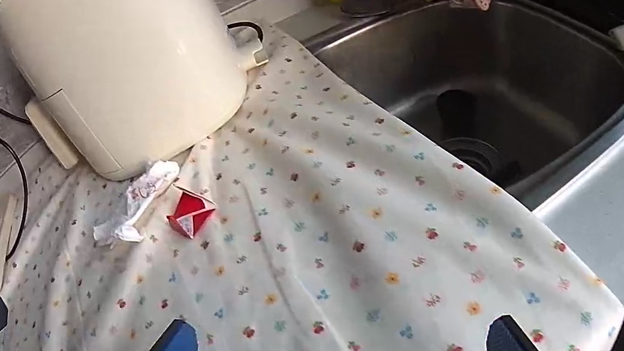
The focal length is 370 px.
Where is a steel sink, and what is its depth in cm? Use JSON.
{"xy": [491, 86], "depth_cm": 49.8}
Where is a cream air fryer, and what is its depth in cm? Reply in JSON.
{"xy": [119, 44], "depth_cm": 24.9}
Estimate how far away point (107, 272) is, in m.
0.29
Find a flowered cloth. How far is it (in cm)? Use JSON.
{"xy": [341, 284], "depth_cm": 22.6}
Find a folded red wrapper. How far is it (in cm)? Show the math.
Position in the image: (191, 213)
Opposite edges: (179, 235), (199, 195)
Apparent size = √((199 − 179)² + (235 − 195)²) = 45 px
Physical size ≈ 3.7 cm
Depth = focal length × physical size ÷ apparent size = 370 × 3.7 ÷ 45 = 30.4 cm
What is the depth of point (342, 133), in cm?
29.6
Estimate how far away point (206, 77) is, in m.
0.32
